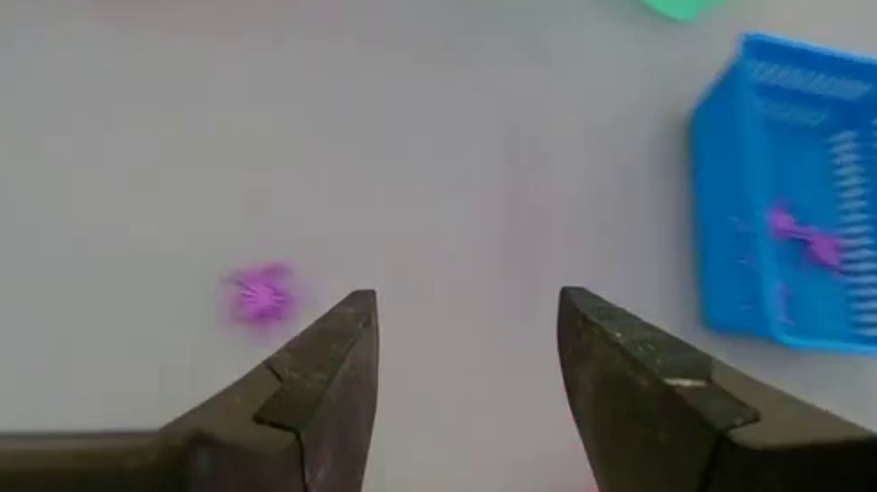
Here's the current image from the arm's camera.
1. How far do the arm's fingertips sit from the blue tray near [840, 214]? Measure in millimetres. Just the number.
313
2. How far do the arm's fingertips sit from the purple trinket near [260, 293]? Measure in millimetres. Just the number.
160
